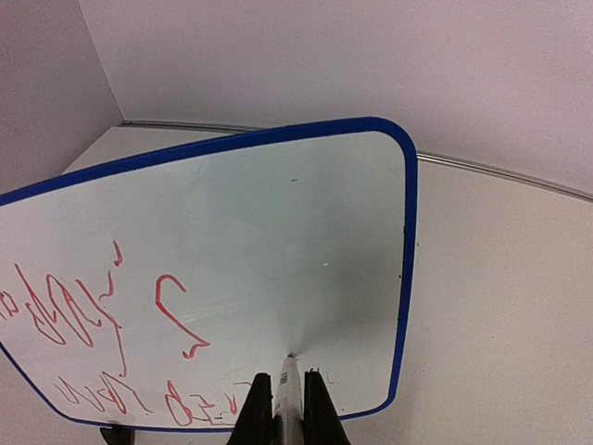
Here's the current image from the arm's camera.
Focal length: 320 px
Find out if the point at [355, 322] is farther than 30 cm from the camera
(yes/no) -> No
